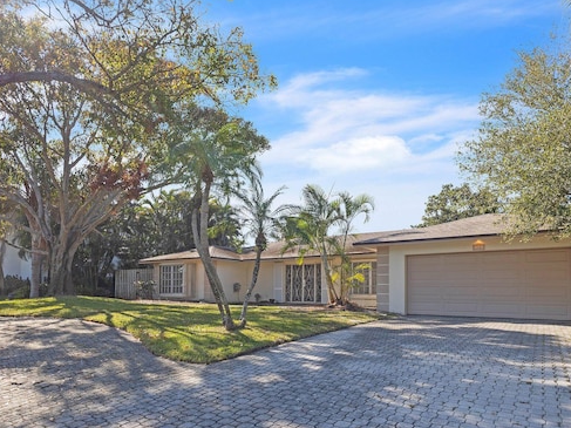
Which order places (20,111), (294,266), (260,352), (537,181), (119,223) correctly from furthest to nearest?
(119,223) > (294,266) > (20,111) > (537,181) > (260,352)

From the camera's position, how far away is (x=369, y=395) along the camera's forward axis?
582cm

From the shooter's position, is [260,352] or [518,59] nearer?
[260,352]

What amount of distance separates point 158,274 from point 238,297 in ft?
16.9

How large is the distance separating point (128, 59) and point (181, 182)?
3669 millimetres

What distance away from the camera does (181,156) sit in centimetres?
1052

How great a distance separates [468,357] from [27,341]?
860 centimetres

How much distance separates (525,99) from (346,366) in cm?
1403

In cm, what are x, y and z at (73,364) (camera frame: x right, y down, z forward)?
(-344, 244, 765)

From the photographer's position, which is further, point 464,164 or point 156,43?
point 464,164

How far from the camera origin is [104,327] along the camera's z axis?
1144 centimetres

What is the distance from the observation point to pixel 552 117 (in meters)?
11.5

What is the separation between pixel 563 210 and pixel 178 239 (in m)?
25.5

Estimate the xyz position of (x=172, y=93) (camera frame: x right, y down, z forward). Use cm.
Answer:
(-267, -288, 1121)

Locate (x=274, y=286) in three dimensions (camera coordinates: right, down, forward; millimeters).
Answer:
(-526, 3763, 23892)

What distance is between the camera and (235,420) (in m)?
4.95

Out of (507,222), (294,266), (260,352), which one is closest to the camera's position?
(260,352)

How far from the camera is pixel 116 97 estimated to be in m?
9.09

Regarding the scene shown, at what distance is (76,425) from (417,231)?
14.8 metres

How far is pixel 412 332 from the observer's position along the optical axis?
11.3 meters

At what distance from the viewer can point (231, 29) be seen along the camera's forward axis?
35.9 ft

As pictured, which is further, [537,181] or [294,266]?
[294,266]

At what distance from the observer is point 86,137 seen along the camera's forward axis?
19999 millimetres
